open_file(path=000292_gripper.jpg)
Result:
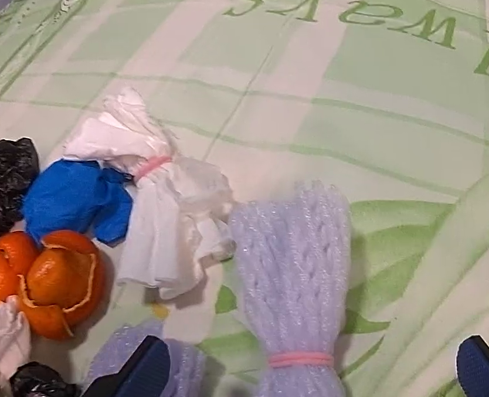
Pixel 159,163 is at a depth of 21 cm.
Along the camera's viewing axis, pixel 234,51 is 29 cm out.
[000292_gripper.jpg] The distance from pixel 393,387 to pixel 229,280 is 9 cm.
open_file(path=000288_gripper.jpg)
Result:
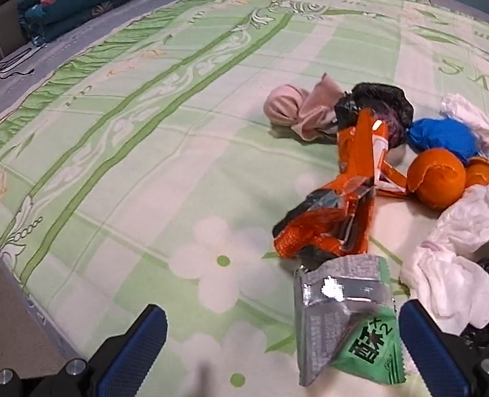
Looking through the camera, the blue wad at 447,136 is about 22 cm away.
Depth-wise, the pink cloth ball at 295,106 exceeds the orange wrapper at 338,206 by 10 cm.
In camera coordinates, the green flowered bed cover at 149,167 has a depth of 27 cm.
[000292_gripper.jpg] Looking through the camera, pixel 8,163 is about 22 cm away.
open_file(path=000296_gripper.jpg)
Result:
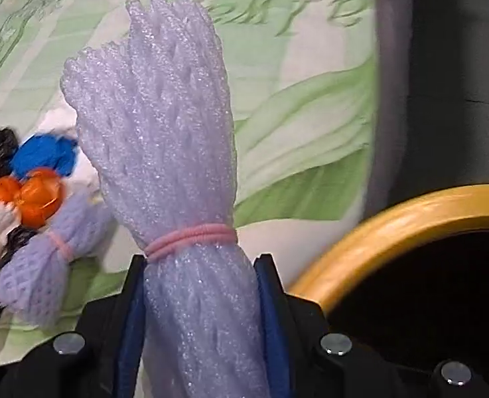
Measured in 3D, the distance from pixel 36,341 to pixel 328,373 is 31 cm.
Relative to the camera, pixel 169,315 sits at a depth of 10 cm.
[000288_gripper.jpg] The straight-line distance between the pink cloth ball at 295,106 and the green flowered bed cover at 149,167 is 15 cm.
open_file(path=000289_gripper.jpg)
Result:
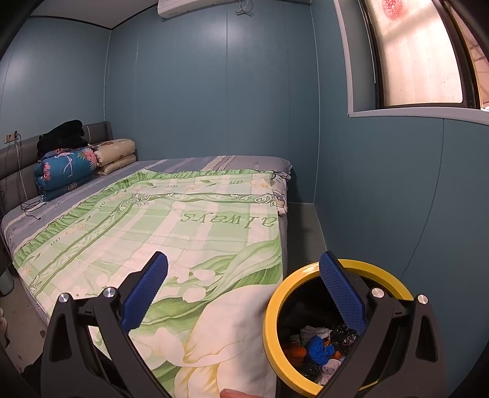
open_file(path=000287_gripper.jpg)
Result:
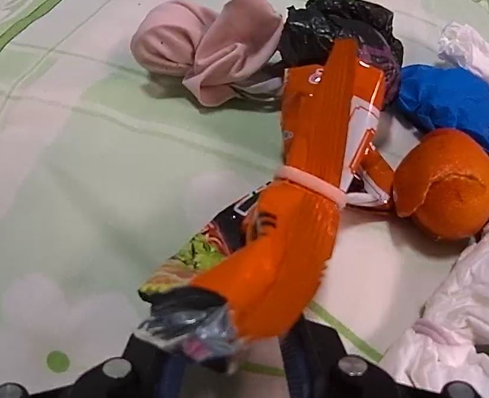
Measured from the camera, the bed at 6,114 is 17 cm away.
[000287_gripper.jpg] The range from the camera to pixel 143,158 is 16 cm.
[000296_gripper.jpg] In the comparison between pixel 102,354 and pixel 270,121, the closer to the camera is pixel 102,354.
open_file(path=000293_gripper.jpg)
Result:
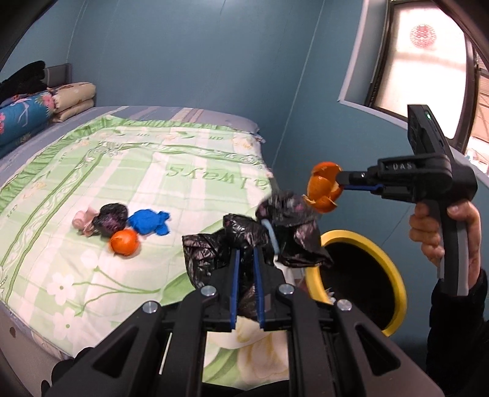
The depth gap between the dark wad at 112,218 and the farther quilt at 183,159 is 33 cm.
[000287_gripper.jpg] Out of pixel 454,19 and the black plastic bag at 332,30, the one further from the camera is pixel 454,19.
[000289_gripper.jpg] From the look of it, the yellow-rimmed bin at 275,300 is 26 cm from the camera.
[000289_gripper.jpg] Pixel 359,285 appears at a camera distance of 7 cm.
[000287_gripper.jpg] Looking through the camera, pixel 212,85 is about 17 cm away.
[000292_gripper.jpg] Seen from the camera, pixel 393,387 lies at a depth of 13 cm.
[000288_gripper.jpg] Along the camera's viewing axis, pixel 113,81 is 43 cm out.
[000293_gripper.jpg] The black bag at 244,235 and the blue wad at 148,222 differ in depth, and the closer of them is the black bag.
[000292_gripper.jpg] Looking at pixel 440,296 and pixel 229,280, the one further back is pixel 229,280.
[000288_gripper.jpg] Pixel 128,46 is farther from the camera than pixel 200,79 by 18 cm.
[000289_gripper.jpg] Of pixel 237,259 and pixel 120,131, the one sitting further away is pixel 120,131.
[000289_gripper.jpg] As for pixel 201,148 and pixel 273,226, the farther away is pixel 201,148.
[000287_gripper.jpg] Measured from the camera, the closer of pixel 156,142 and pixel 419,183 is pixel 419,183.
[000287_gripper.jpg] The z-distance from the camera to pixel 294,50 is 15 cm.
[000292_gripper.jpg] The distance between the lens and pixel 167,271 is 17 cm.
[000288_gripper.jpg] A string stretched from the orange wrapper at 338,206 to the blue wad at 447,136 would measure 16 cm.
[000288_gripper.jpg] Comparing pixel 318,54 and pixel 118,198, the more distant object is pixel 318,54.
